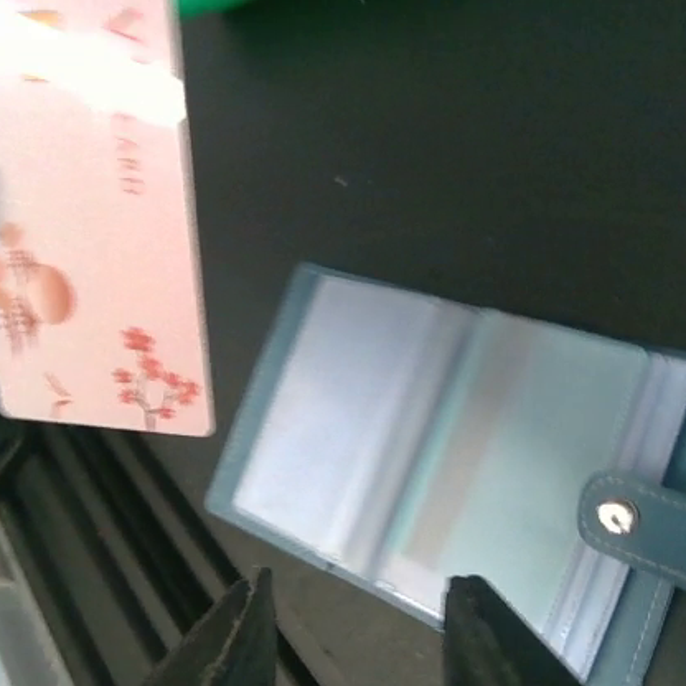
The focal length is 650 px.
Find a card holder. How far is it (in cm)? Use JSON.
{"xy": [492, 424], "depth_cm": 20.2}
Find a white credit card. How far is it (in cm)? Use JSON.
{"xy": [53, 81], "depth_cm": 11.4}
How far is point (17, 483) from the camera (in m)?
0.331
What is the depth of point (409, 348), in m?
0.223
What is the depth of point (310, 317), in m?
0.249
